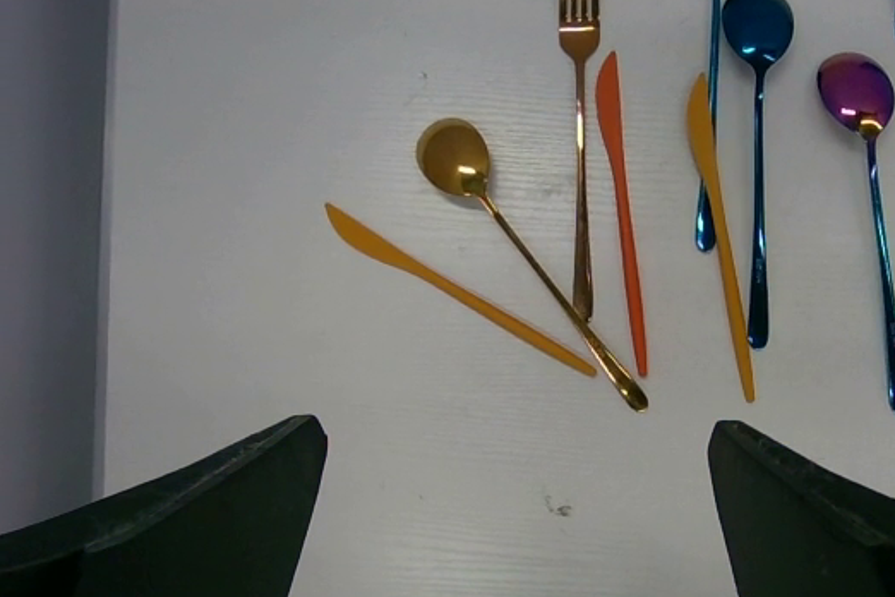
### Along the direction of approach, how far does the gold spoon located at [544, 285] lie ahead of the tips (inches)? Format: JSON
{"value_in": 7.8}

